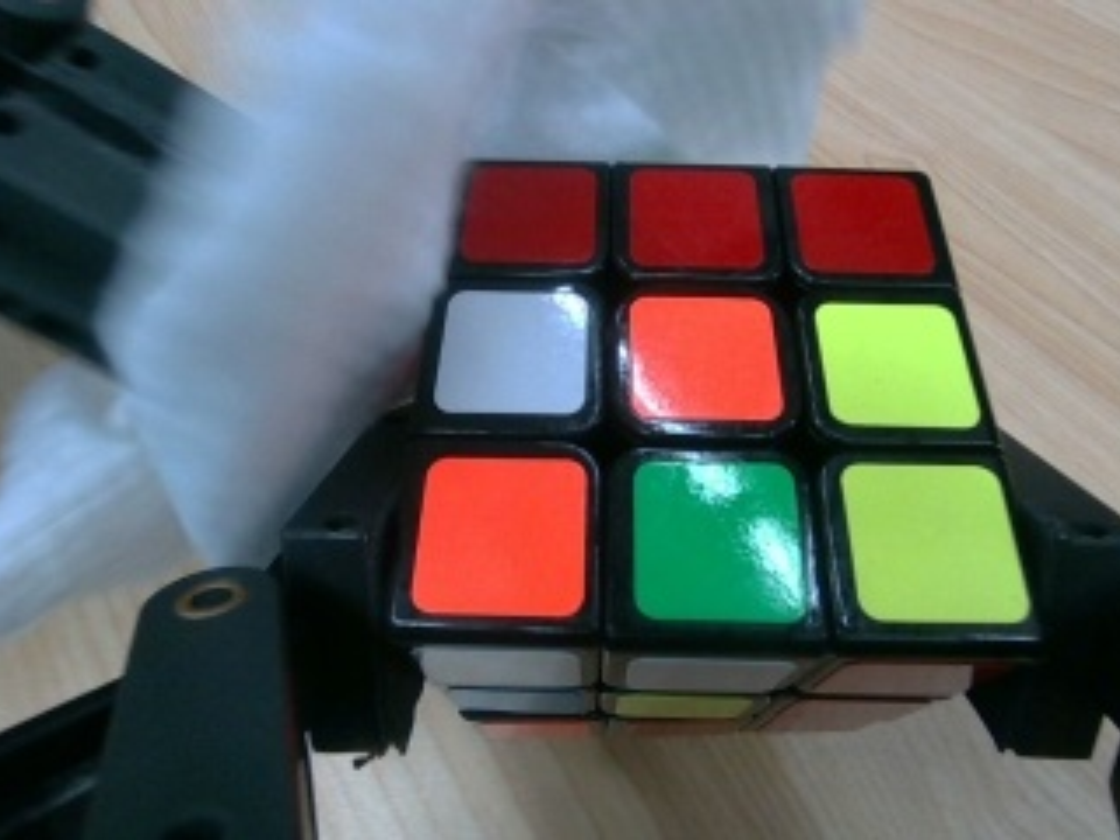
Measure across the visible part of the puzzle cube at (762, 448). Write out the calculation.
True span ≈ 4.8 cm
Opposite edges: (418, 448), (999, 448)
Apparent span = 999 − 418 = 581 px
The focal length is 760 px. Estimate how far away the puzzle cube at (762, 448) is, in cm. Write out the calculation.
Distance from the camera = focal length × true span / apparent span = 760 × 4.8 / 581 = 6.3 cm
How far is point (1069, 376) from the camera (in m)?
0.179
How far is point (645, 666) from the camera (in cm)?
6.0
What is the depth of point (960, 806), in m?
0.133
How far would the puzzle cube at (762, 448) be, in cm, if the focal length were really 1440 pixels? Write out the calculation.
Distance from the camera = focal length × true span / apparent span = 1440 × 4.8 / 581 = 11.9 cm
